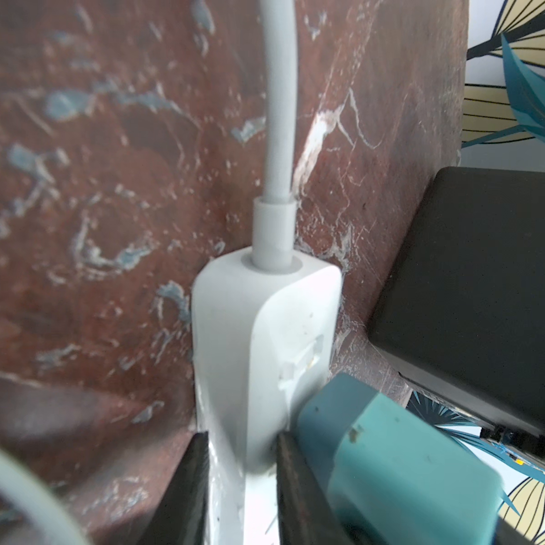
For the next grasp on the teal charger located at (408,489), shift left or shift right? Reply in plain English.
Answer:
For the teal charger located at (408,489), it's right.
